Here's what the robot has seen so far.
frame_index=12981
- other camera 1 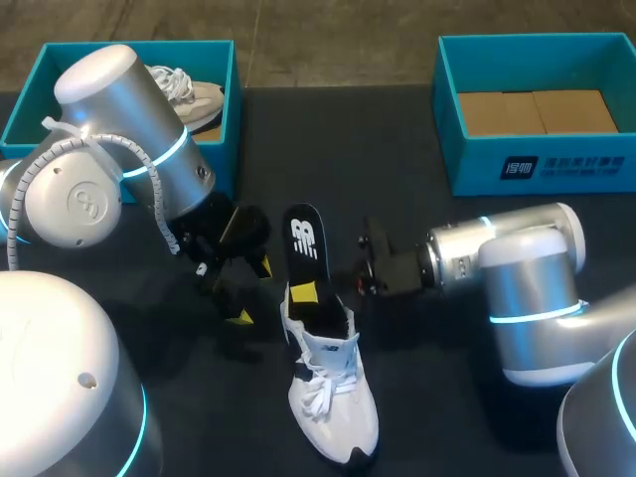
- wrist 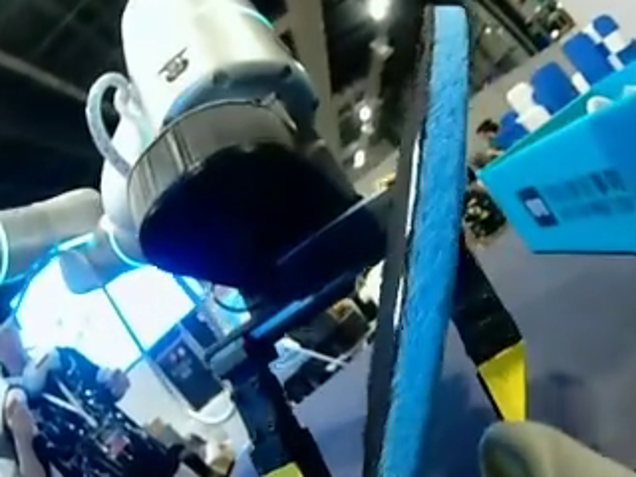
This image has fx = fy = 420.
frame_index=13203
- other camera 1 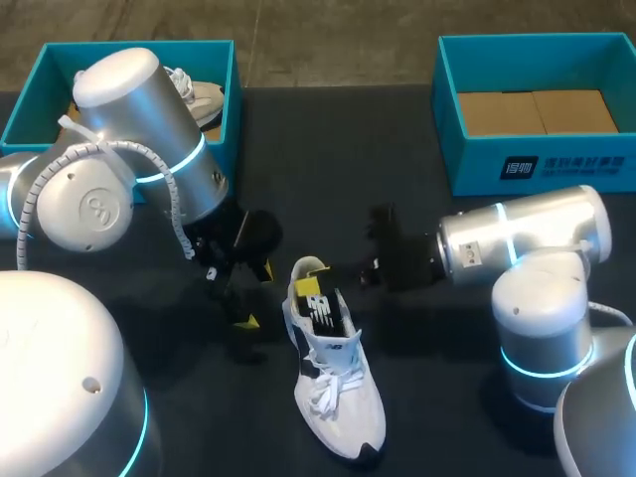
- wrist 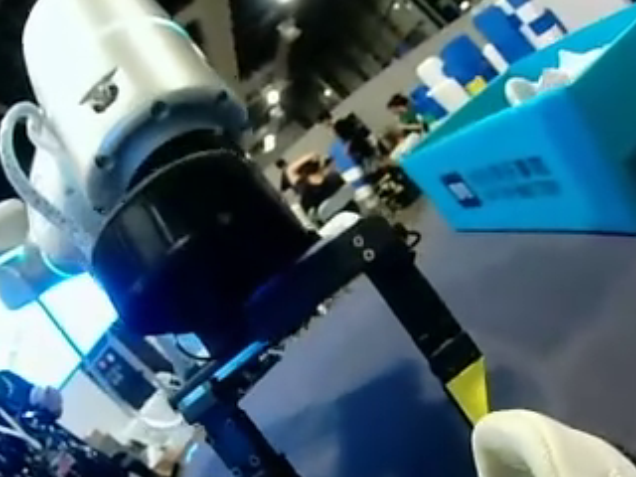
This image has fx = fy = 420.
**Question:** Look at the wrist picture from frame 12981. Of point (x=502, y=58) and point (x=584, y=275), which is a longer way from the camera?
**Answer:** Point (x=502, y=58).

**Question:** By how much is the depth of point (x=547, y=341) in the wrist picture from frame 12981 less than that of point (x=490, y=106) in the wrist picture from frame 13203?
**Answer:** 31.7cm.

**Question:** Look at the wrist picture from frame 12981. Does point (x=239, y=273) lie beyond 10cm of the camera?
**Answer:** Yes.

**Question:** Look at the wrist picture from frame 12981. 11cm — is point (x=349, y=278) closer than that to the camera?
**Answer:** No.

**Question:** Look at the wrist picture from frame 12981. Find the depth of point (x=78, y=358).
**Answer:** ~132.1cm.

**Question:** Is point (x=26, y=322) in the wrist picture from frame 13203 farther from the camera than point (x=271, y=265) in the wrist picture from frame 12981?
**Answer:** Yes.

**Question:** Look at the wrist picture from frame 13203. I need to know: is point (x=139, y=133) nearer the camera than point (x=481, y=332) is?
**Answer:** Yes.

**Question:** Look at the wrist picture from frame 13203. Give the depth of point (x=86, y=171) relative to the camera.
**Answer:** ~17.3cm.

